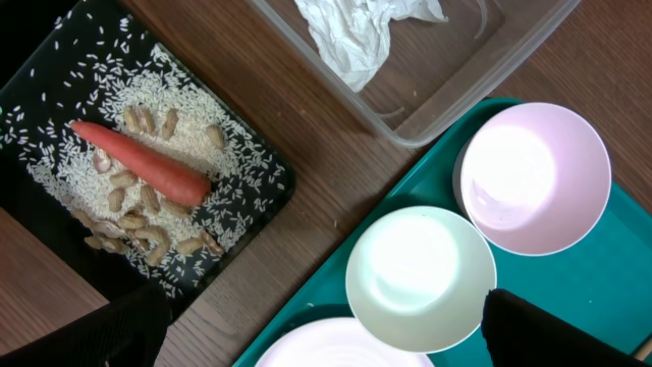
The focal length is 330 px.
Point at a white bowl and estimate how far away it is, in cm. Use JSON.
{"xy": [422, 265], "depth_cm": 29.6}
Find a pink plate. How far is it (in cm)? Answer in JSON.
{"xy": [331, 343], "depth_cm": 30.5}
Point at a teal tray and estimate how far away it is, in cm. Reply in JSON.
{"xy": [587, 283], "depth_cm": 30.7}
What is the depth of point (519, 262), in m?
0.306
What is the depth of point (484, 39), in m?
0.295
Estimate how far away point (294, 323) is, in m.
0.308
